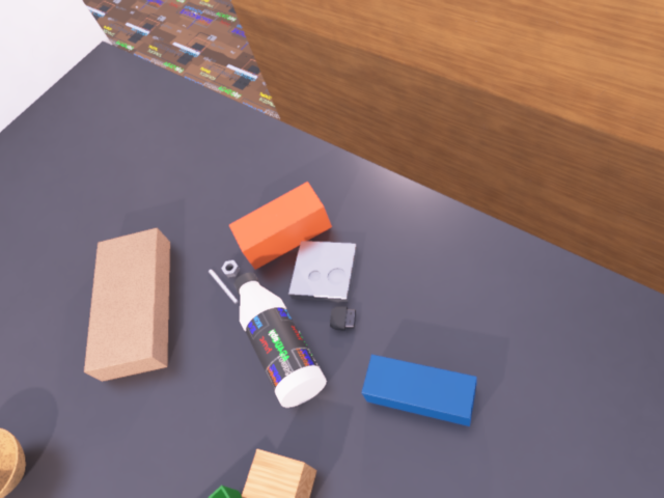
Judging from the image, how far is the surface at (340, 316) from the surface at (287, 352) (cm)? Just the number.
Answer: 9
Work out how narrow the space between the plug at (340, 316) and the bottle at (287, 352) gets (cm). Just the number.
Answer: 4
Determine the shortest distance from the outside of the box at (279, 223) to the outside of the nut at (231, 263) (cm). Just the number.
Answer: 2
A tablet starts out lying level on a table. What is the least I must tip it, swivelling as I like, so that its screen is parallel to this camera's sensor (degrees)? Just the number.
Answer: 32
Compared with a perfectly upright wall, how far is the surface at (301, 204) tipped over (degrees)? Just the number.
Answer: 90
